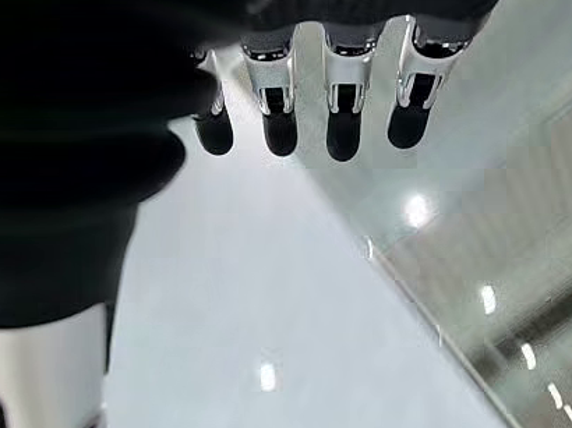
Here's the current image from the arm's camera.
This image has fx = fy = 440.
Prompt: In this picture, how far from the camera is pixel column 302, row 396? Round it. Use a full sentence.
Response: The distance between the lens and pixel column 302, row 396 is 42 centimeters.

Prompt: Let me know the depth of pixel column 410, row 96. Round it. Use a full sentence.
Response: Pixel column 410, row 96 appears at a camera distance of 16 centimeters.

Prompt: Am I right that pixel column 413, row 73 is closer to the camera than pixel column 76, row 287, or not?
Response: No.

